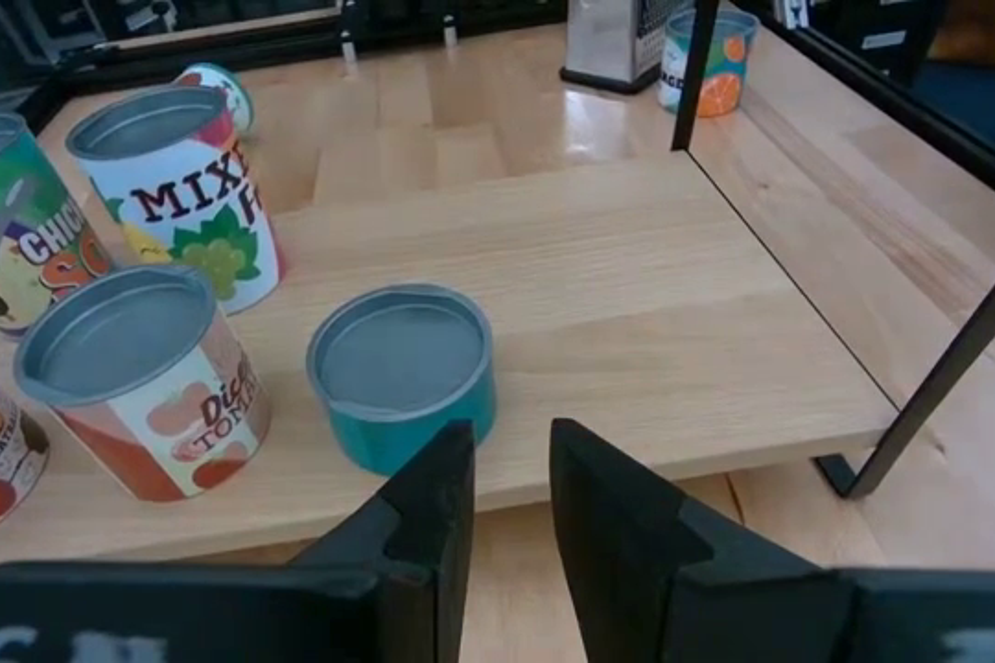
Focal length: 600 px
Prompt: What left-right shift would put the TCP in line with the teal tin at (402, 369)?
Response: Best guess: 1.1 inches left.

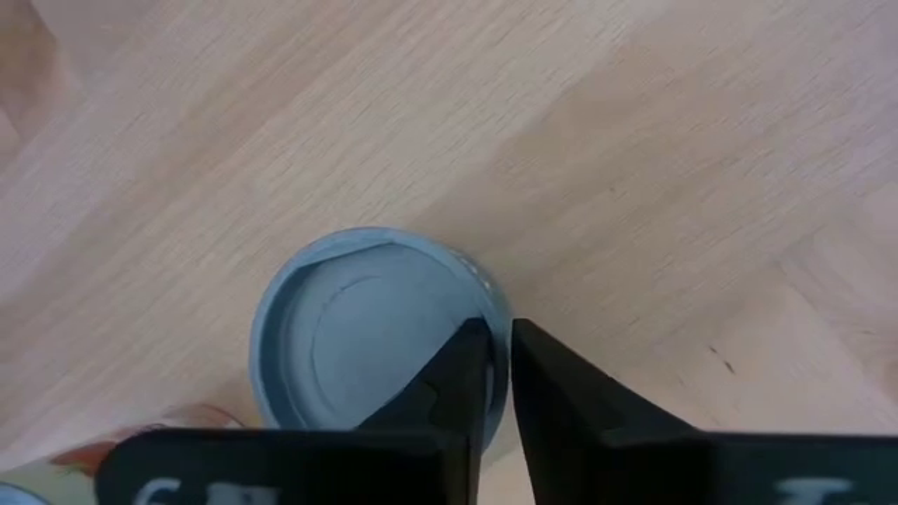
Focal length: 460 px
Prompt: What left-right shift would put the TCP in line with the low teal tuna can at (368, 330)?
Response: Best guess: 1.2 inches left.

